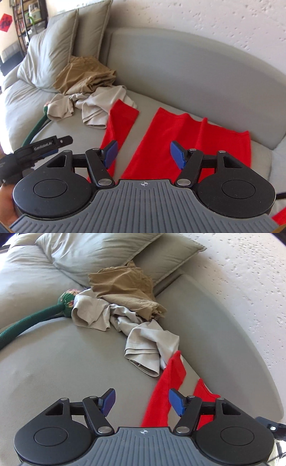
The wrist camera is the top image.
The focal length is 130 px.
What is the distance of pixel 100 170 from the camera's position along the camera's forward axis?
68mm

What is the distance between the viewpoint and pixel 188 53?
0.419 m

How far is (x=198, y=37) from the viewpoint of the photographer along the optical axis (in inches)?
16.17

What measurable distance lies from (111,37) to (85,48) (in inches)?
5.50

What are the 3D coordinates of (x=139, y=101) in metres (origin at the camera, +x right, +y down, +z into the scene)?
(-0.024, -0.047, 0.513)

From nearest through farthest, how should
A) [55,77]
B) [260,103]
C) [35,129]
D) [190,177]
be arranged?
1. [190,177]
2. [260,103]
3. [35,129]
4. [55,77]

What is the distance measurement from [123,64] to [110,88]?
14.1 centimetres

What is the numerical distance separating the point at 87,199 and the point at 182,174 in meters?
0.049

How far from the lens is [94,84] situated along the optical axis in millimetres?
496

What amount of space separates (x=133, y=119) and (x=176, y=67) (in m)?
0.243

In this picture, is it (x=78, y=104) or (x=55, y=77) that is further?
(x=55, y=77)

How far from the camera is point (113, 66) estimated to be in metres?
0.615

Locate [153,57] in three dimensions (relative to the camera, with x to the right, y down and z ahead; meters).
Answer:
(0.026, -0.224, 0.494)

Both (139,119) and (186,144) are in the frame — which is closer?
(186,144)

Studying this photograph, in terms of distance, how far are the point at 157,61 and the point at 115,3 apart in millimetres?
453

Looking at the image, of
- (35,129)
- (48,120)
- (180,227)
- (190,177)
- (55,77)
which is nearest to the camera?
(180,227)

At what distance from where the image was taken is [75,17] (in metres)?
0.465

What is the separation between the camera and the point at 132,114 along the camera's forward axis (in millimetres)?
443

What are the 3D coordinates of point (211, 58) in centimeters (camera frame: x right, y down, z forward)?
(21.7, -18.7, 38.2)

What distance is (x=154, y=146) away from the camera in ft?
1.222

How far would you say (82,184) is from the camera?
2.09 inches

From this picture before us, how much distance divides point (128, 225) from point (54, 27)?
2.874ft
